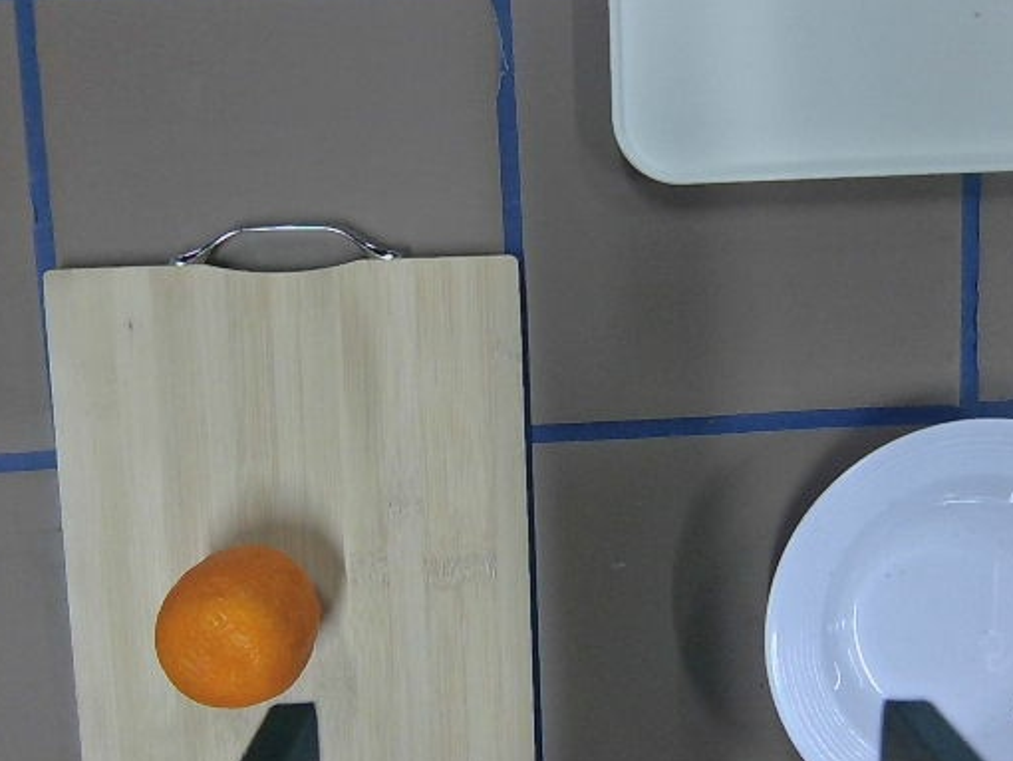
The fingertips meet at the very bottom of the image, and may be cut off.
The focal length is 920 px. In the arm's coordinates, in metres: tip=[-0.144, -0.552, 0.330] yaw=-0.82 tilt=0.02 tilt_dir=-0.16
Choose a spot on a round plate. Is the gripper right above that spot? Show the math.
Round plate: pixel (966, 575)
Going straight down, the gripper lands at: (533, 444)
Offset right in the picture ≈ 0.236 m
Offset up in the picture ≈ -0.074 m
Picture right, in the arm's axes = (cos(yaw), sin(yaw)) = (cos(-0.82), sin(-0.82)) = (0.682, -0.731)
Picture up, in the arm's axes = (-sin(yaw), cos(yaw)) = (0.731, 0.682)
Move = offset right * picture right + offset up * picture up = 0.236 * (0.682, -0.731) + (-0.074) * (0.731, 0.682) = (0.107, -0.223) m
Goal = tip + move = (-0.144, -0.552) + (0.107, -0.223) = (-0.037, -0.775) m
Length of the move = sqrt(0.107^2 + (-0.223)^2) = 0.247 m
Lined up (within 0.02 m)? 0.247 >= 0.02, so no
